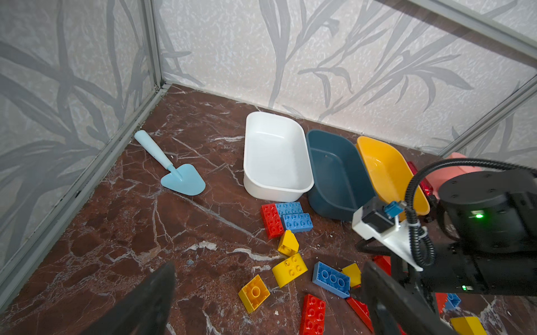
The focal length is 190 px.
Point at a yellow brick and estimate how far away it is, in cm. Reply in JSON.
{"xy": [254, 292], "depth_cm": 29.2}
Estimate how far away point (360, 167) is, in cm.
51.4
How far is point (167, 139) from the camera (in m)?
0.47
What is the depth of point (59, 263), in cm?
27.2
